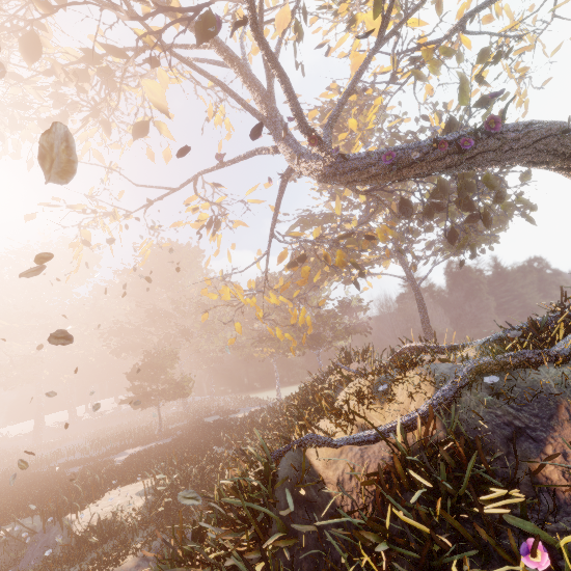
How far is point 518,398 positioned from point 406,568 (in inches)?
142

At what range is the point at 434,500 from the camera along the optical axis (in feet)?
15.8

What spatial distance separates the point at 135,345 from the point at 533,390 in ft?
154

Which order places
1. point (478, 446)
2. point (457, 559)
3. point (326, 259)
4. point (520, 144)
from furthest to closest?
point (326, 259) → point (520, 144) → point (478, 446) → point (457, 559)

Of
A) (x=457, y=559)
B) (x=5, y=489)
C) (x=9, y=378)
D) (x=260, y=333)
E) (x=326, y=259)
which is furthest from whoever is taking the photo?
(x=9, y=378)

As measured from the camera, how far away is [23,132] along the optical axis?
56.7 ft

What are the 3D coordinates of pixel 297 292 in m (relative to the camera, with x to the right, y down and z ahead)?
(0.69, 0.41, 19.94)

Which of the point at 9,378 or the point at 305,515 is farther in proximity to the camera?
the point at 9,378

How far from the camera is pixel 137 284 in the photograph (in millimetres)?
48323

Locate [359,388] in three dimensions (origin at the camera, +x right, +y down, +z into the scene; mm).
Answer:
(2178, 3052, 9827)

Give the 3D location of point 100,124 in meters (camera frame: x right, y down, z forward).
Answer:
(-8.52, -7.41, 15.13)

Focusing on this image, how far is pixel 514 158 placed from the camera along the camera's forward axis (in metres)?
8.53

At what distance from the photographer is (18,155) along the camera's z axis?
19547mm

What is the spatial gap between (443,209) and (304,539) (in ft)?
46.4

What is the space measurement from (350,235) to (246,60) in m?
8.96

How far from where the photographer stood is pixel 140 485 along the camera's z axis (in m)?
18.0

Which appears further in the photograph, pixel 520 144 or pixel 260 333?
pixel 260 333

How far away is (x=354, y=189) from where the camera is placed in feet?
46.6

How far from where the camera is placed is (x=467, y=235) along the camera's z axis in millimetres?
18651

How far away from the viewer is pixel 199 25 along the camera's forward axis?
8.31m

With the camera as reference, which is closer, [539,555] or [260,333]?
[539,555]

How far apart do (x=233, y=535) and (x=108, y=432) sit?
53211mm

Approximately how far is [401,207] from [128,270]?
43.7 meters
